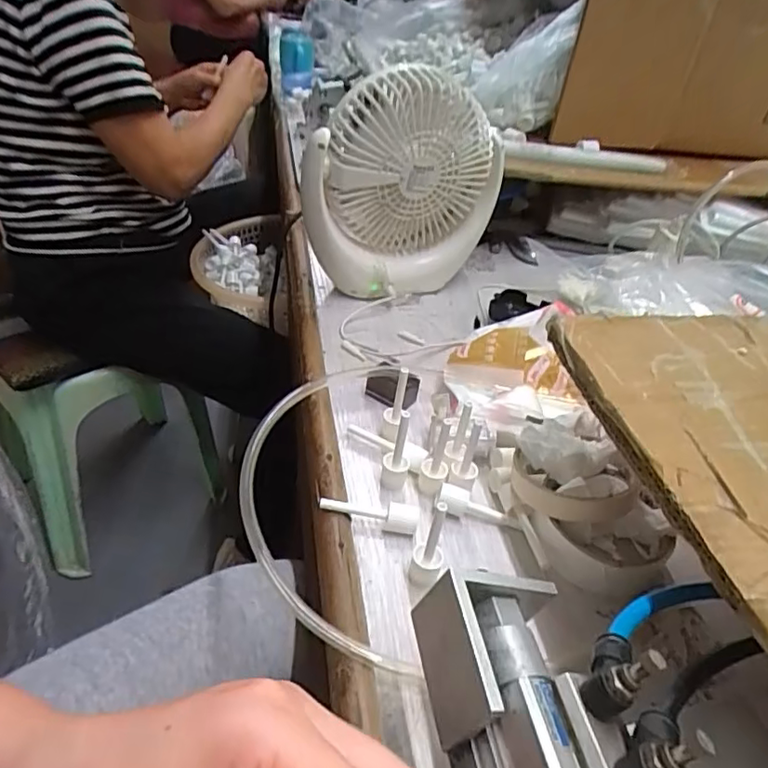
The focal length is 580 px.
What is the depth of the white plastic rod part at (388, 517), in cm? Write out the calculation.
Endpoints: (319, 504), (418, 522)
Real size ≈ 6.7 cm
Apparent size = √((418 - 319)² + (522 - 504)²) = 101 px
Depth = focal length × real size / apparent size = 580 × 6.7 / 101 = 38.5 cm
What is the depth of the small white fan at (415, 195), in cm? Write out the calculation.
Endpoints: (402, 64), (402, 295)
Real size ≈ 22.9 cm
Apparent size = 295 - 64 = 231 px
Depth = focal length × real size / apparent size = 580 × 22.9 / 231 = 57.5 cm
